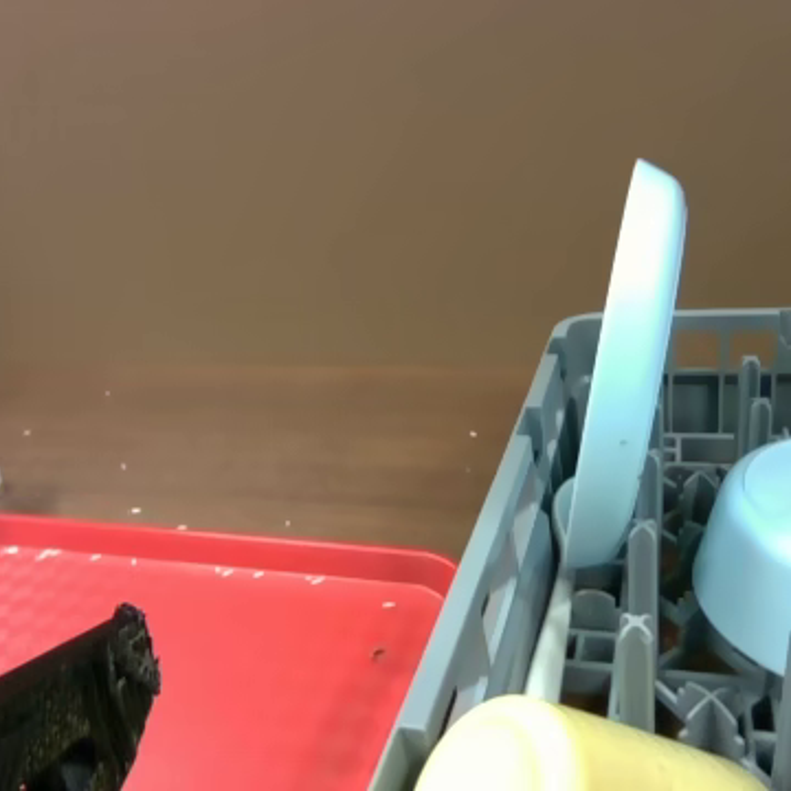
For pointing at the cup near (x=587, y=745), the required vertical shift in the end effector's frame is down.
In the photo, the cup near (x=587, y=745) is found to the right of the gripper.
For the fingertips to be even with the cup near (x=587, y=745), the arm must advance 41 mm.
